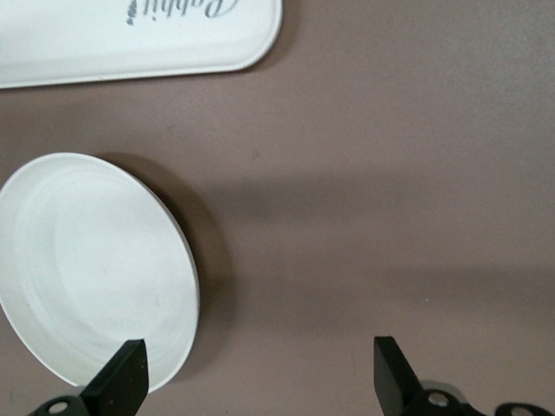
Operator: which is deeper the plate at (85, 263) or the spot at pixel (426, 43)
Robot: plate at (85, 263)
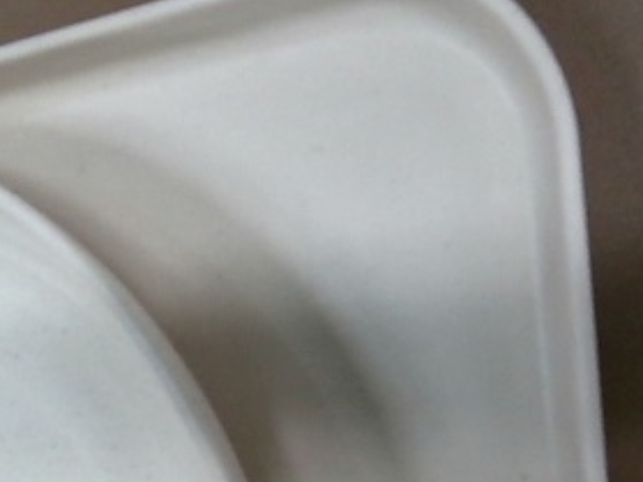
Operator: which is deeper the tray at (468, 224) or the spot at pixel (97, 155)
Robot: spot at pixel (97, 155)
